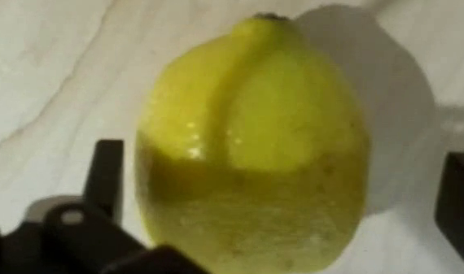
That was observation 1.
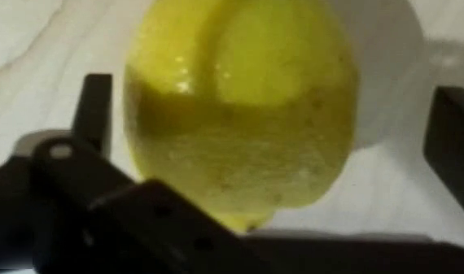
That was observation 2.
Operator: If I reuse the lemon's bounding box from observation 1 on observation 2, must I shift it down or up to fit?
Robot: up
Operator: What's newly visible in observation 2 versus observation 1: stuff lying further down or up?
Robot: down
